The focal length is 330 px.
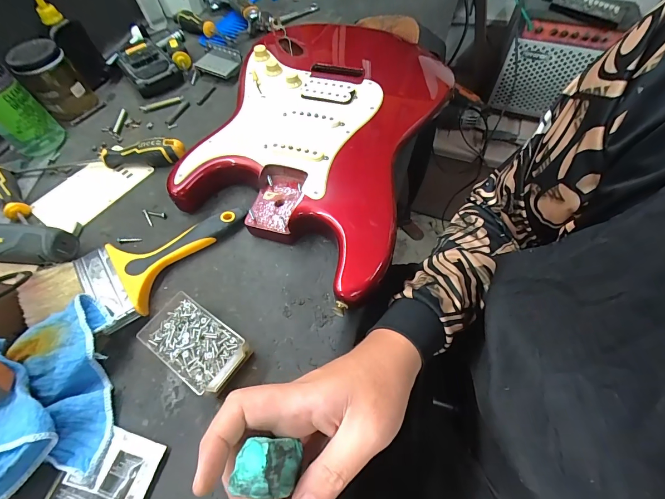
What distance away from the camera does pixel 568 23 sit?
2.642ft

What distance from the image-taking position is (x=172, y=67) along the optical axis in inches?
21.29

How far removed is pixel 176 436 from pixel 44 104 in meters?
0.540

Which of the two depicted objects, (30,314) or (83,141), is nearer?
(30,314)

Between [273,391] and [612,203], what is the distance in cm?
26.2

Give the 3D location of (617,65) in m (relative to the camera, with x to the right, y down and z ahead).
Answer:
(0.193, -0.125, 0.223)

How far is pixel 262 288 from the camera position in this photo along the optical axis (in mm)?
351

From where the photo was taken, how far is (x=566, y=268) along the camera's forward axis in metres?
0.248

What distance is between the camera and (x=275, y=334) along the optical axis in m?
0.325

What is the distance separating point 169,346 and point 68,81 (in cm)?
48.3

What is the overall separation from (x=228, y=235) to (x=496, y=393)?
0.310 meters

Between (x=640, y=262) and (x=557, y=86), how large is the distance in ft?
3.101

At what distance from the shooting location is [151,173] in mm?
455

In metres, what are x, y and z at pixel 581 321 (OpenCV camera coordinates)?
(0.187, 0.054, 0.246)

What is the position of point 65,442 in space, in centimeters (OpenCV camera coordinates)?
(-22.4, 16.2, 27.7)

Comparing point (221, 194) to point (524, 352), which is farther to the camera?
point (221, 194)

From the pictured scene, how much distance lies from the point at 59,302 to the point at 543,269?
1.463 ft

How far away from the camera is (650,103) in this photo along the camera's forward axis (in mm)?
197

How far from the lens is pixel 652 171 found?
0.658 feet

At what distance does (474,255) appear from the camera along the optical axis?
0.346 metres

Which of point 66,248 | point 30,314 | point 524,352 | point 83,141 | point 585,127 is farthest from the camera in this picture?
point 83,141

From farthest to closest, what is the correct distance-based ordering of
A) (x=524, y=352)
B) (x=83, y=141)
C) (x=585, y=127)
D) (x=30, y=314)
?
(x=83, y=141), (x=30, y=314), (x=524, y=352), (x=585, y=127)

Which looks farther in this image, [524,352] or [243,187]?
[243,187]
